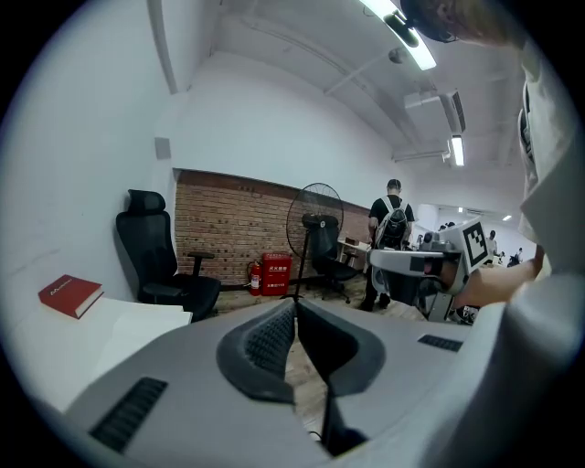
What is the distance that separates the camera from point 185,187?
3.910 feet

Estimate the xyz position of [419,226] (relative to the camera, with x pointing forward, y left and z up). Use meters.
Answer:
(3.244, -3.773, 0.263)

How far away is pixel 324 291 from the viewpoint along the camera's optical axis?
6.649 feet

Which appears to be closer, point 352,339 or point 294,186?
point 352,339

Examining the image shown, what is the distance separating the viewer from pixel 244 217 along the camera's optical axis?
1.56 m

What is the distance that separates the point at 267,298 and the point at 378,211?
5.481 feet

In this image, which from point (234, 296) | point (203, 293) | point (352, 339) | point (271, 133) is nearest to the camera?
point (352, 339)

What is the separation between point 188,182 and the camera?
3.927 ft

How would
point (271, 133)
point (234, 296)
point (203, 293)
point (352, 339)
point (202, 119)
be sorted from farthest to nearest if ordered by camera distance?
point (234, 296), point (271, 133), point (202, 119), point (203, 293), point (352, 339)

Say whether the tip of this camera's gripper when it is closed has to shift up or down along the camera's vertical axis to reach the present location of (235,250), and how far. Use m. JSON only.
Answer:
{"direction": "down", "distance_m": 0.139}

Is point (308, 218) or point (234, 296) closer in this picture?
point (308, 218)

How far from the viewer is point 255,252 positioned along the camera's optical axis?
5.613 feet

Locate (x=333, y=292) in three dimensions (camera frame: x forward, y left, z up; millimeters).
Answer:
(2023, -641, -897)

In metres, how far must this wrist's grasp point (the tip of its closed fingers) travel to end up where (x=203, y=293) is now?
1.08

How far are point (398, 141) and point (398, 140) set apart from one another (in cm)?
4.3

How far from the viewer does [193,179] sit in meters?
1.21

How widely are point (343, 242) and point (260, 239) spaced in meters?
1.34

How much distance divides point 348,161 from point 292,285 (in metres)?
2.13

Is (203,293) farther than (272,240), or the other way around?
(272,240)

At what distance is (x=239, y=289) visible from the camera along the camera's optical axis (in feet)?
5.56

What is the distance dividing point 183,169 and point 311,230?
1.43 m

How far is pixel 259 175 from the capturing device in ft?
4.64

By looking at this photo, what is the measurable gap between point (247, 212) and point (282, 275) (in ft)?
2.92

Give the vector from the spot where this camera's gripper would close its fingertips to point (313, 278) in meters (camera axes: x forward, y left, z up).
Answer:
(2.071, -0.332, -0.657)

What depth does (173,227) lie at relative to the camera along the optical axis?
1.19 meters

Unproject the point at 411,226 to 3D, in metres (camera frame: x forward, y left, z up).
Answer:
(1.182, -1.257, 0.093)

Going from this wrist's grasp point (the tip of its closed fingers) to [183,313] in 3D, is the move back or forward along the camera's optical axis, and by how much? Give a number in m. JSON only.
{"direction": "forward", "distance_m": 0.222}
